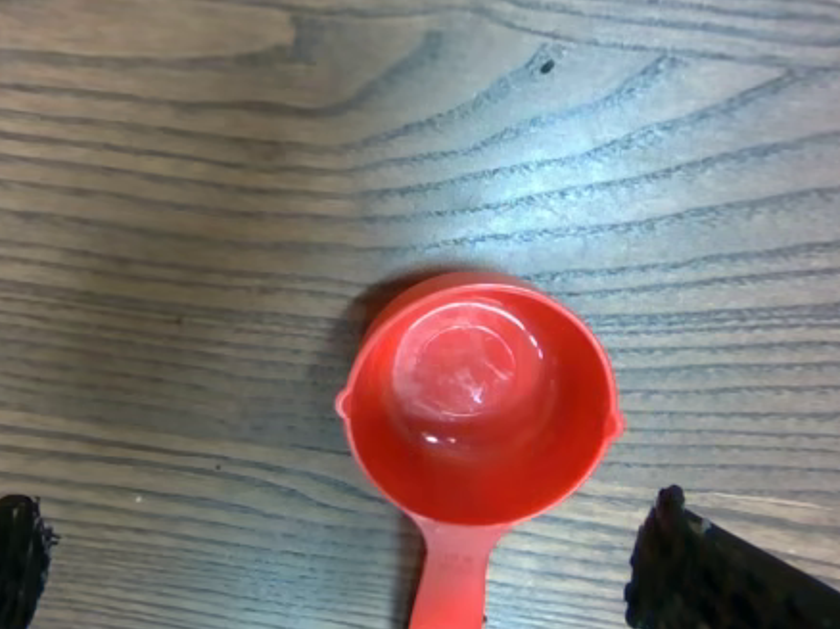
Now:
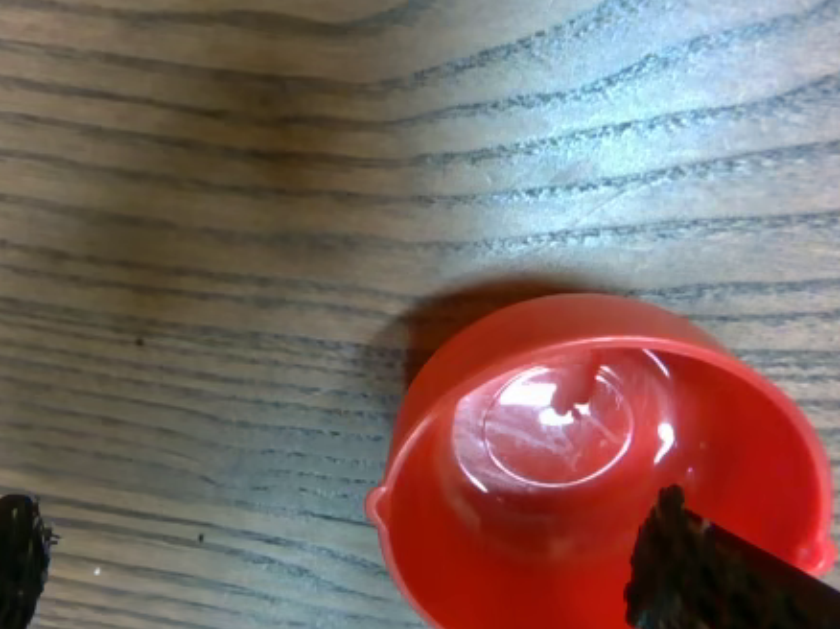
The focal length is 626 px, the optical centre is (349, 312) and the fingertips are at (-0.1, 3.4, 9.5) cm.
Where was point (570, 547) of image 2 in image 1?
[478, 455]
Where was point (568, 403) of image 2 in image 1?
[471, 350]
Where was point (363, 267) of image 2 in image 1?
[332, 264]
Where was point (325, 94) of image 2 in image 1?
[305, 153]
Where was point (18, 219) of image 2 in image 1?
[99, 237]
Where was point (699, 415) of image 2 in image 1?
[550, 352]
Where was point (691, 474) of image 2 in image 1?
[550, 397]
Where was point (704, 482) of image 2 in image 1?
[556, 401]
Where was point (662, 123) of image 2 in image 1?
[518, 169]
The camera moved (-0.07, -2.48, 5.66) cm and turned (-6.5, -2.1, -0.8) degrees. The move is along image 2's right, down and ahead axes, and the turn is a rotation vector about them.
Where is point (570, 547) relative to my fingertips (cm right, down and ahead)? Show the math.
In image 1: (478, 455)
Lens distortion: small
With the camera's turn undone = (478, 455) rotated by (6.5, 2.1, 0.8) degrees = (498, 385)
Disparity in y = 385 - 547 = -162 px
Pixels from centre = 385 - 312 = 73 px
Depth = (focal length · move down - pixels from centre · move ahead) / disparity = (626 · (-2.48) - 73 · 5.66) / (-162) = (-1552.48 - 413.18) / (-162) = -1965.66 / (-162) = 12.1 cm
Right of the camera = (x - centre x) · depth / focal length = (570 - 349) · 12.1 / 626 = 4.3 cm
Down from the camera = (y - centre y) · depth / focal length = (547 - 312) · 12.1 / 626 = 4.5 cm
From the fingertips = (right, down, depth) - fingertips = (4.3, 4.5, 12.1) - (-0.1, 3.4, 9.5) = (4.4, 1.1, 2.6) cm
Between the fingers? no
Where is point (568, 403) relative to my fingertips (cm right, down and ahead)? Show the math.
In image 1: (471, 350)
Lens distortion: small
With the camera's turn undone = (471, 350) rotated by (6.5, 2.1, 0.8) degrees = (495, 281)
Disparity in y = 281 - 403 = -122 px
Pixels from centre = 281 - 312 = -31 px
Depth = (focal length · move down - pixels from centre · move ahead) / disparity = (626 · (-2.48) - (-31) · 5.66) / (-122) = (-1552.48 - (-175.46)) / (-122) = -1377.02 / (-122) = 11.3 cm
Right of the camera = (x - centre x) · depth / focal length = (568 - 349) · 11.3 / 626 = 4.0 cm
Down from the camera = (y - centre y) · depth / focal length = (403 - 312) · 11.3 / 626 = 1.6 cm
From the fingertips = (right, down, depth) - fingertips = (4.0, 1.6, 11.3) - (-0.1, 3.4, 9.5) = (4.1, -1.8, 1.8) cm
Between the fingers? no
